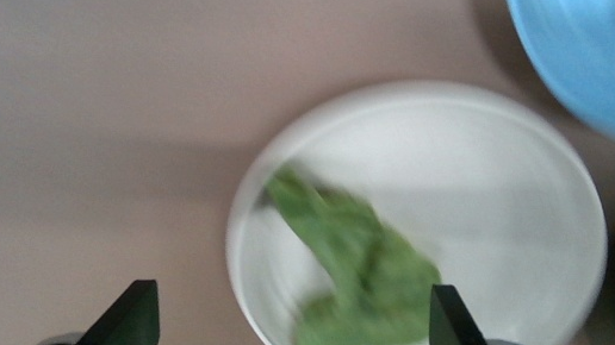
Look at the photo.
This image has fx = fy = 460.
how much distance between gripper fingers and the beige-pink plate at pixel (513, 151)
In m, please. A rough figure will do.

0.14 m.

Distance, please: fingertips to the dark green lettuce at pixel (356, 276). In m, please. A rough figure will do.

approx 0.09 m

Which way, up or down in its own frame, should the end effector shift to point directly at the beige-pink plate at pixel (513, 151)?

Up.

